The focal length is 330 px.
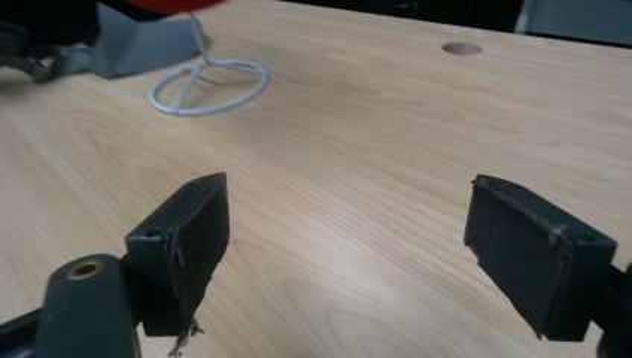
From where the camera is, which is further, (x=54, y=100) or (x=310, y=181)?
(x=54, y=100)

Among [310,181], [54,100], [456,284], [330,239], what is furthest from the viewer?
[54,100]

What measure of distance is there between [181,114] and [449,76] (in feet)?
0.967

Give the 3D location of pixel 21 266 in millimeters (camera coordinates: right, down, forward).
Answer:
(-187, 56, 205)

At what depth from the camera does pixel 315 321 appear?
164 mm

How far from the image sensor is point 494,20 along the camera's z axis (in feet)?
6.065

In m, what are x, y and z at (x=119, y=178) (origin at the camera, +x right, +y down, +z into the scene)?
(-0.161, 0.000, 0.265)

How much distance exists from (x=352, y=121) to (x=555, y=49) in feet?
0.971

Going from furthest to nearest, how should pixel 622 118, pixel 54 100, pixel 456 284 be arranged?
pixel 54 100 → pixel 622 118 → pixel 456 284

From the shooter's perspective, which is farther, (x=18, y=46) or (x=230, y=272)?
(x=18, y=46)

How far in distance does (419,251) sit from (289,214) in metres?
0.087

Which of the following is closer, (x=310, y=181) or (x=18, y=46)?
(x=310, y=181)

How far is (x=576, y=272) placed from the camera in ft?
0.207

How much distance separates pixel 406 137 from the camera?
0.279 metres

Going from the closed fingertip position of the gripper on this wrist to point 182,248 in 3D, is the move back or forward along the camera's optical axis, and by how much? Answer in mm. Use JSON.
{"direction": "back", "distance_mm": 46}

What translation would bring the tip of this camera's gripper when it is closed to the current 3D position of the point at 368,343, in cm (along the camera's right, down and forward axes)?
(1.7, 7.2, 4.2)

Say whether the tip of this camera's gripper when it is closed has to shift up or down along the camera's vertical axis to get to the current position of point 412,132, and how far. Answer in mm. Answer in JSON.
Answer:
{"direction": "up", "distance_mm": 48}

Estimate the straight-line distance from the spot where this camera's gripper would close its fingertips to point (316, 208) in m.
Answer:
0.113

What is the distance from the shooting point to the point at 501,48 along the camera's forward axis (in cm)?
41.1

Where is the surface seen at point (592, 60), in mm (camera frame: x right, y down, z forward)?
(315, -134, 366)

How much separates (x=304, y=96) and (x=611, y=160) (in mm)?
268

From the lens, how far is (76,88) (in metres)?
0.410

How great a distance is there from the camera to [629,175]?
22.7cm

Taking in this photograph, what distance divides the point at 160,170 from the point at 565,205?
0.982ft

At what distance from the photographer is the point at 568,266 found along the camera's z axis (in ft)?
0.206

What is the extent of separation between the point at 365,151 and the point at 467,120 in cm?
10.4

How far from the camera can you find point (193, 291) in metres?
0.072
